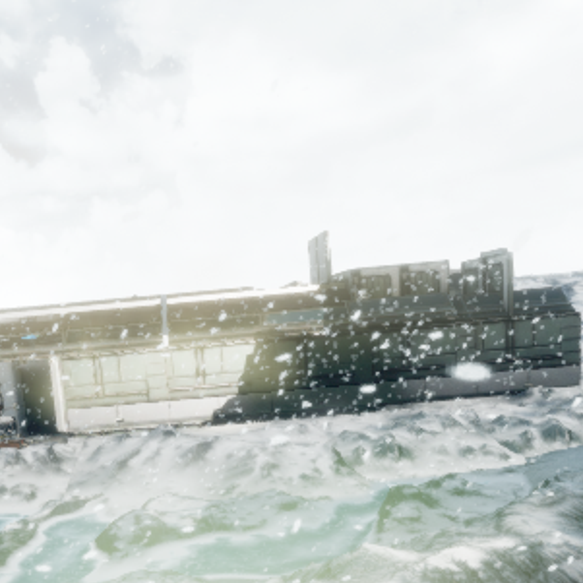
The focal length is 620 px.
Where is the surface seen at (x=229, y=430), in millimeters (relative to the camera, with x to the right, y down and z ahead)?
(-2109, 4777, 20521)

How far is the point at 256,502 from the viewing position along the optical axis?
47.7 ft

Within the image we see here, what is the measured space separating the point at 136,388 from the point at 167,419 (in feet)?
5.10

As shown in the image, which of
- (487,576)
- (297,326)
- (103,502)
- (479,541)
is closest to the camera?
(487,576)

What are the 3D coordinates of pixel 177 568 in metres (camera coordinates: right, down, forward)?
(-2.20, 5.45, 11.25)

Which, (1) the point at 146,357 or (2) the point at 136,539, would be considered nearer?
(2) the point at 136,539

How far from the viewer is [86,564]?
11566 millimetres

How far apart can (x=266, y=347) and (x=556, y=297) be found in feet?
34.7

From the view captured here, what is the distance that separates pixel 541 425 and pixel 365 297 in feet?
23.6

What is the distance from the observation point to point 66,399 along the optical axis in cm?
2048

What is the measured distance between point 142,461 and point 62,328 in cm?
793

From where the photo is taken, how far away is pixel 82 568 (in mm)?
11445

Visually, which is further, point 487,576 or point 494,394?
point 494,394

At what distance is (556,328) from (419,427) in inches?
303

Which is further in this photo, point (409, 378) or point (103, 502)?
point (409, 378)

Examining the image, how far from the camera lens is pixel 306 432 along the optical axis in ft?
65.3

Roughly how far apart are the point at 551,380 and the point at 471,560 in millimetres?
17580

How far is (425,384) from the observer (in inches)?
898

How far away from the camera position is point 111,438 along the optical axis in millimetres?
20139

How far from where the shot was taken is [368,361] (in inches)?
886

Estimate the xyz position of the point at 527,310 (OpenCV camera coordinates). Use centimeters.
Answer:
(803, 100, 2405)

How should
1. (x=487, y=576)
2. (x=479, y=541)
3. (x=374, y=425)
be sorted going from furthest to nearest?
(x=374, y=425)
(x=479, y=541)
(x=487, y=576)

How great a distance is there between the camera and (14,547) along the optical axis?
12.0 meters
